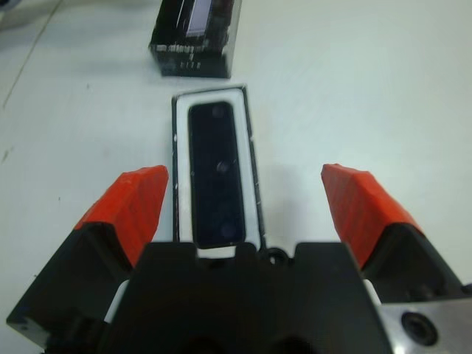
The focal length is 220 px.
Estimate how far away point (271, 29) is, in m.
0.18
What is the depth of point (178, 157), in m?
0.13
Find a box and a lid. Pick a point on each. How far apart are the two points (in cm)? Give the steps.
Box: at (177, 169), depth ~ 12.6 cm
Lid: at (197, 37), depth ~ 14.3 cm
Offset in the image plane ~ 8.8 cm
Depth offset = 14.3 - 12.6 = 1.7 cm
Distance = sqrt(offset in the image plane**2 + depth offset**2) = sqrt(8.8**2 + 1.7**2) = 9.0 cm
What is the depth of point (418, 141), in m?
0.15
